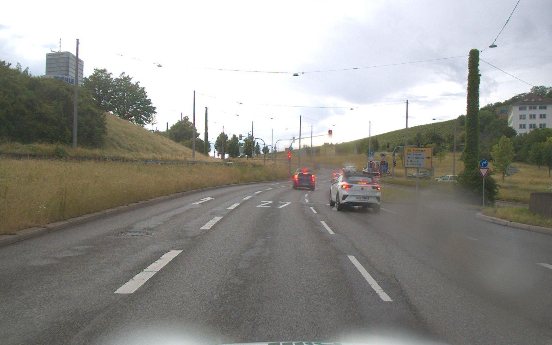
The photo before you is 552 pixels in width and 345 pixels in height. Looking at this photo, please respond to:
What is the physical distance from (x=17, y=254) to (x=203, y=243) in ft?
11.0

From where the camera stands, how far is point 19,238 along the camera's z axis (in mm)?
9096

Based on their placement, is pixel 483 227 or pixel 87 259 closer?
pixel 87 259

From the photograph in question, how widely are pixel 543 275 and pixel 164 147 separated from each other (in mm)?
67135

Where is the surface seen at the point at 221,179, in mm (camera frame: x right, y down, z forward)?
(-4434, 683, 34979)

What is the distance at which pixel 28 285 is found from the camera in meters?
5.92

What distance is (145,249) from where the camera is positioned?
29.4 feet

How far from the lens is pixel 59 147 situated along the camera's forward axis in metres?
40.4

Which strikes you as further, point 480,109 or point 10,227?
point 480,109

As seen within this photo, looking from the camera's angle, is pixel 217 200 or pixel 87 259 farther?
pixel 217 200

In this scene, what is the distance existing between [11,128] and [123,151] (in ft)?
59.9

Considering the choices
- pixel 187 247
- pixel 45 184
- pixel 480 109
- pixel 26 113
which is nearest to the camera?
pixel 187 247

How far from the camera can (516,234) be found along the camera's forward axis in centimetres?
1328

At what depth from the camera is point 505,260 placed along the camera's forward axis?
8738 millimetres

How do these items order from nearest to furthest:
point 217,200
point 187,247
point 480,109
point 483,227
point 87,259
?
point 87,259 < point 187,247 < point 483,227 < point 217,200 < point 480,109

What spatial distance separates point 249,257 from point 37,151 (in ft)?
117

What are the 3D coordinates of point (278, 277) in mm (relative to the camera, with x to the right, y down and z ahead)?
(-30, 1507, 6849)

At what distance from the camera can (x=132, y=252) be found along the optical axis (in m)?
8.43

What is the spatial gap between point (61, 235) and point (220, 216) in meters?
5.83

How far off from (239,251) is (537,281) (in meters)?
5.01

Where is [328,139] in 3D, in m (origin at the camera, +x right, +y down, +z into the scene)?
(6.40, -3.90, 61.82)

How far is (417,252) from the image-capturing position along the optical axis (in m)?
9.37

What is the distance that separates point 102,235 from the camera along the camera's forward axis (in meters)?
10.3
